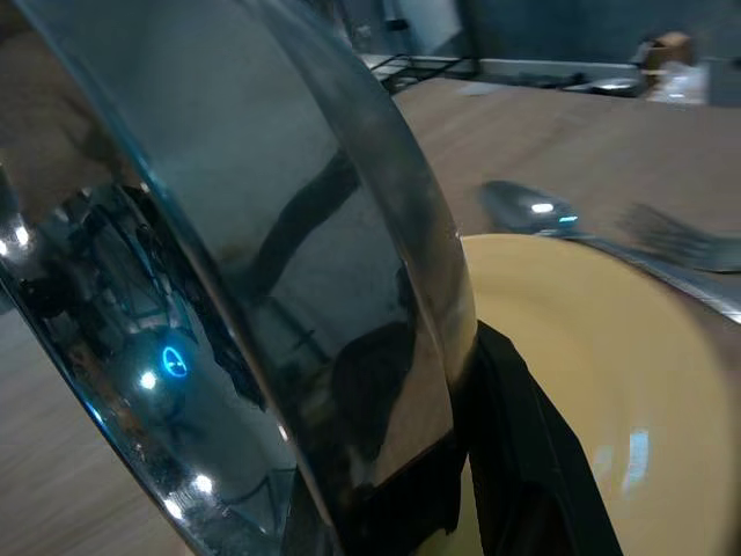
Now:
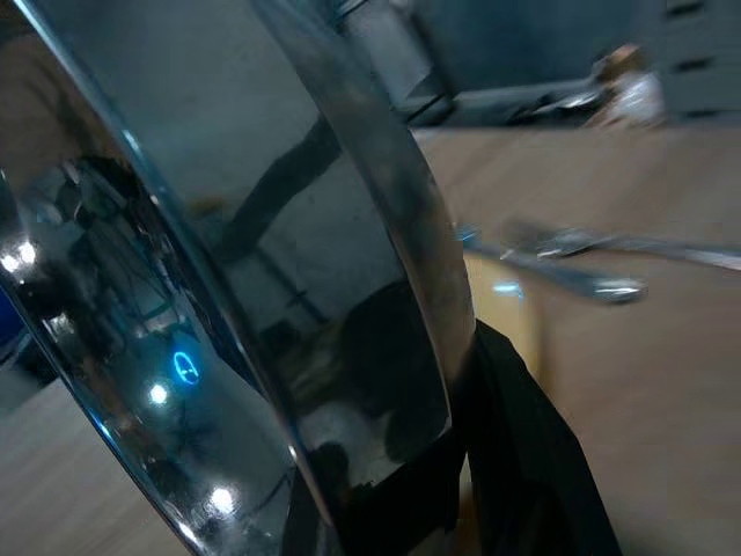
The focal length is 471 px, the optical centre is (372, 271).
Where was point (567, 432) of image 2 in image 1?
on the gripper
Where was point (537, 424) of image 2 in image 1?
on the gripper
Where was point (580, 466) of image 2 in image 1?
on the gripper
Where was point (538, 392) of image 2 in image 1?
on the gripper
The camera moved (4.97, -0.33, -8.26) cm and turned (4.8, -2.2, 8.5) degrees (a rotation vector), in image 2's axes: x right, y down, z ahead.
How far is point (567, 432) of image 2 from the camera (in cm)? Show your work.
Same point in image 1: it moves with the camera, so can't triangulate
Depth ≈ 6.7 cm
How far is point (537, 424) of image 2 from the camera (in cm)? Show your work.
Same point in image 1: it moves with the camera, so can't triangulate
Depth ≈ 6.7 cm
